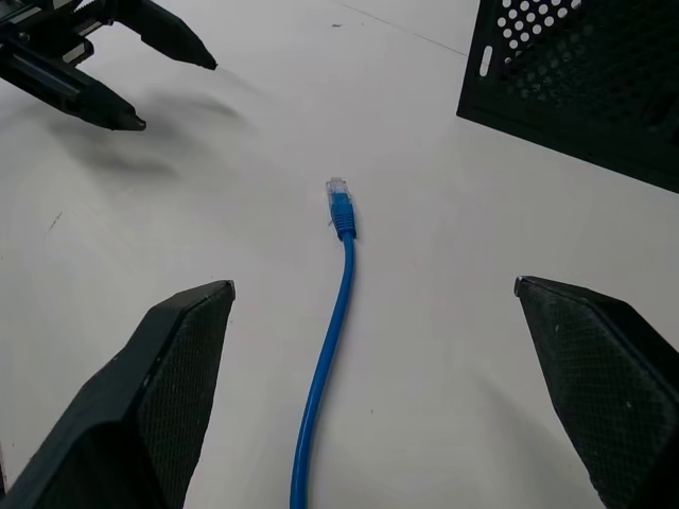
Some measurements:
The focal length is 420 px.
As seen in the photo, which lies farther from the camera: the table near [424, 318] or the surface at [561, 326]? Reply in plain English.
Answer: From the camera's viewpoint, the farther of the table near [424, 318] and the surface at [561, 326] is the table near [424, 318].
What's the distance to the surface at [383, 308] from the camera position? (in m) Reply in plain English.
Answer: The camera is separated from the surface at [383, 308] by 0.185 m.
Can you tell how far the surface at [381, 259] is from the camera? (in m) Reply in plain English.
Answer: From where the picture was taken, the surface at [381, 259] is about 0.205 m away.
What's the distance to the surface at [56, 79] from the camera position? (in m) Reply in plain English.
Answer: The depth of the surface at [56, 79] is 0.215 m.
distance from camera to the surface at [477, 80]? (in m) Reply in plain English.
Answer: The estimated depth of the surface at [477, 80] from the camera is 0.270 m.
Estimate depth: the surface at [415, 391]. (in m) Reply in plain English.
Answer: Relative to the camera, the surface at [415, 391] sits at a depth of 0.159 m.
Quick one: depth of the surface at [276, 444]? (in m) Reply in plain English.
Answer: Seen from the camera, the surface at [276, 444] lies at a depth of 0.145 m.
